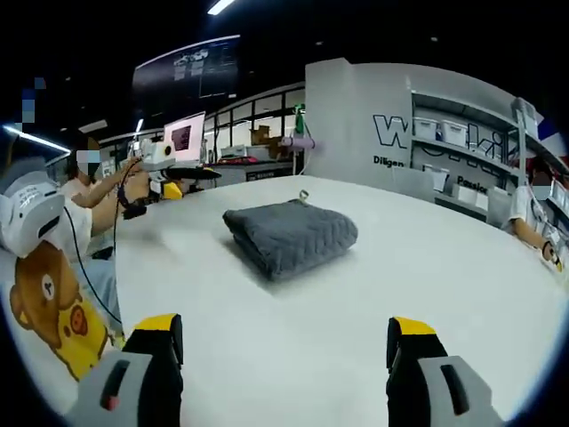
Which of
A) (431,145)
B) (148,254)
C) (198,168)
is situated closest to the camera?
(148,254)

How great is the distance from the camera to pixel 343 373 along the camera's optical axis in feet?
0.428

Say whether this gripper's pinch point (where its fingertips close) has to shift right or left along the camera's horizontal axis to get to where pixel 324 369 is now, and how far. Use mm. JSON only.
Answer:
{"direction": "right", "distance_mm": 25}

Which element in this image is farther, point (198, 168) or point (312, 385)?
point (198, 168)

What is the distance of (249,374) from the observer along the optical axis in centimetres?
13.1

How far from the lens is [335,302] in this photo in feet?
0.725

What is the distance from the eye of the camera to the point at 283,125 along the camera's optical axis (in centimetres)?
379.8

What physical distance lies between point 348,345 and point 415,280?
0.178 metres

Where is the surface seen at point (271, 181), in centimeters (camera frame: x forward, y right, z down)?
(103.3, -7.9, -26.7)

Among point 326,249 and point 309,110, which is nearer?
point 326,249

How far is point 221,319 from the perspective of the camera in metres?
0.191

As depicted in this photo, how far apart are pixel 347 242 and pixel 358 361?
20.1cm

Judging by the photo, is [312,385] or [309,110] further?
[309,110]

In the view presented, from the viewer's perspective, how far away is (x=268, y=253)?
24.1cm

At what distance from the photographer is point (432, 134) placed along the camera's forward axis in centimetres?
135.6

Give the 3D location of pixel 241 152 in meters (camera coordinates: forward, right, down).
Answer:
(2.933, -0.752, -1.304)

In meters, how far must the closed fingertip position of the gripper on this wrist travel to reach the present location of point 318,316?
0.092

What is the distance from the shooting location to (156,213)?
1.783ft

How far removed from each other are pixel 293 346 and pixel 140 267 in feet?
0.976

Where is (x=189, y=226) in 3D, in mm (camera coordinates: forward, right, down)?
(438, -246, -7)

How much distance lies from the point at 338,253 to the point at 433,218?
0.533 metres

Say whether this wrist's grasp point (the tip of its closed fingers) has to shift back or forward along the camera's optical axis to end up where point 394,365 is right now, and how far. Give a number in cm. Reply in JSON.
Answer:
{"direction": "back", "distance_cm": 6.4}

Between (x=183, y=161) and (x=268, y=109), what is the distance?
13.393 ft

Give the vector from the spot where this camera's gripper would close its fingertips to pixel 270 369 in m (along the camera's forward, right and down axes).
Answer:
(0.010, -0.025, 0.075)

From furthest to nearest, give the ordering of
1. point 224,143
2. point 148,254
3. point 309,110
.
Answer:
point 224,143, point 309,110, point 148,254

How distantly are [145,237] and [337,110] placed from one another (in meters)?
2.942

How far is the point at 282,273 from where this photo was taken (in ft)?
0.794
